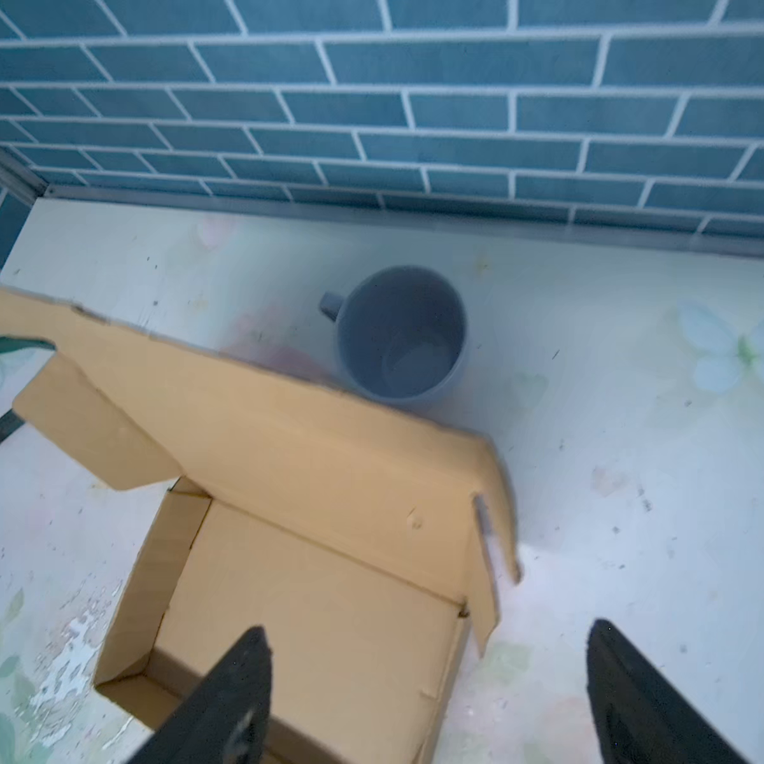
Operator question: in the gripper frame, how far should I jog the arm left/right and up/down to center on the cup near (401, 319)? Go 2.0 centimetres to the left and 4.2 centimetres down.
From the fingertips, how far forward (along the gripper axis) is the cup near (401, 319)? Something like 35.6 centimetres.
